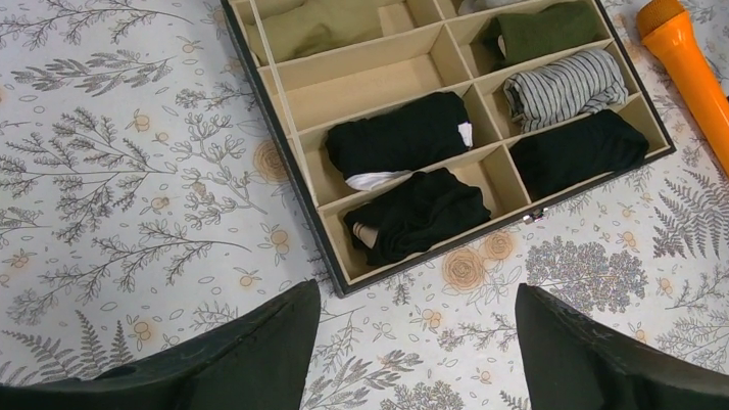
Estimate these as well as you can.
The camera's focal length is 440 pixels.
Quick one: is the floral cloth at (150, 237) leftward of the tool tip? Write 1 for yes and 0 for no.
1
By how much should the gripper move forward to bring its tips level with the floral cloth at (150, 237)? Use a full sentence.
The remaining forward travel before the fingers are even with the floral cloth at (150, 237) is 131 mm.
